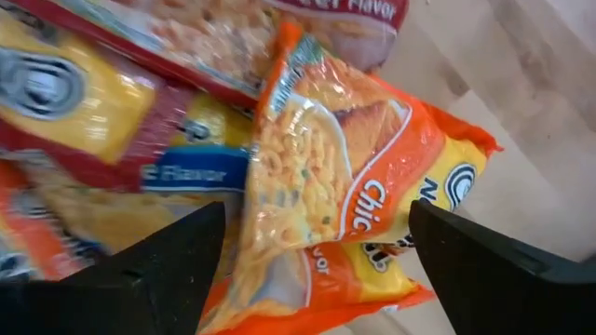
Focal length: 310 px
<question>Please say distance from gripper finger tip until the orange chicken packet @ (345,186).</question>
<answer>Looks like 1.4 cm.</answer>
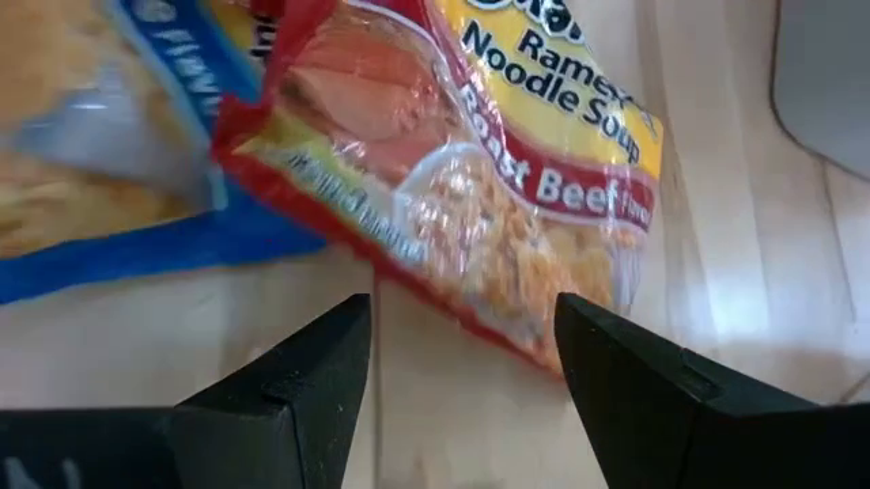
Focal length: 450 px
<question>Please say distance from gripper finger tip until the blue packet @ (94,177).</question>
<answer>Looks like 9.0 cm.</answer>
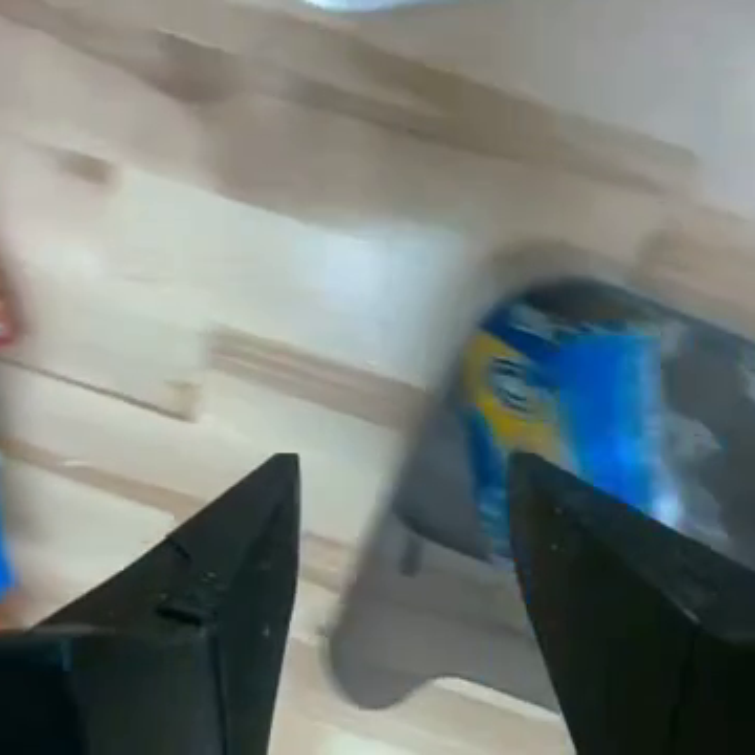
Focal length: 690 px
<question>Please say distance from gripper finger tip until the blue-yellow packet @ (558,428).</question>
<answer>Looks like 13.1 cm.</answer>
